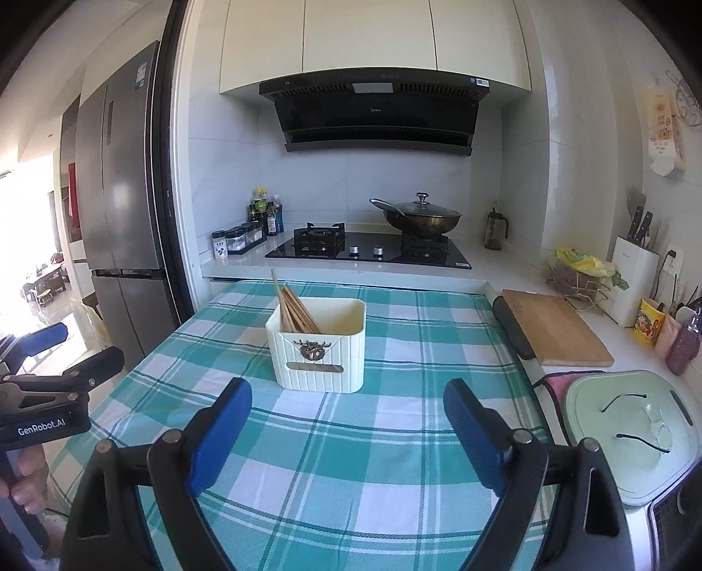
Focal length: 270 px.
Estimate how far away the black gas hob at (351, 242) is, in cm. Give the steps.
Actual size ≈ 70.5 cm
Edges: (290, 239), (458, 249)
Size in pixels = √((458 - 290)² + (249 - 239)²) = 168 px
Distance = focal length × actual size / size in pixels = 270 × 70.5 / 168 = 113.3 cm
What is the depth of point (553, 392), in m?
0.332
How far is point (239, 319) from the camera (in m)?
0.688
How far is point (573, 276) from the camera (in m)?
0.618
